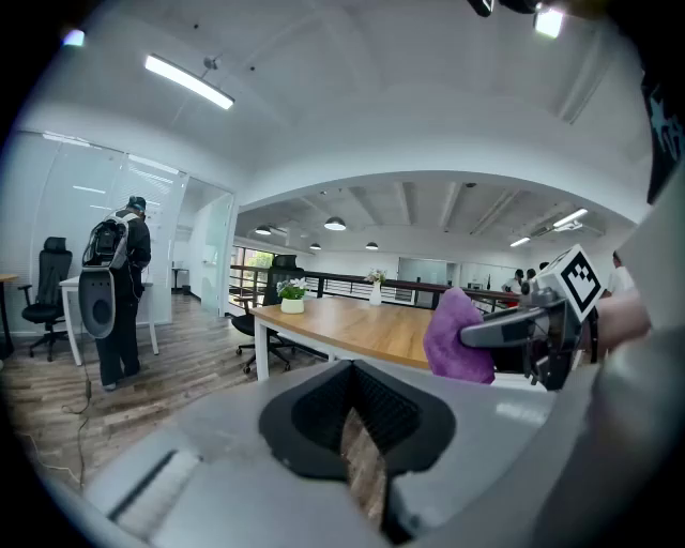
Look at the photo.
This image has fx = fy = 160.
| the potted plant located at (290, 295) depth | 0.85 metres |
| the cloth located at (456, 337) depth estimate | 0.17 metres |
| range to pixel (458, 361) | 0.16 metres |
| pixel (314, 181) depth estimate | 1.98 metres |
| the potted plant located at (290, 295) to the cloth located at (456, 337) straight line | 0.81 metres |
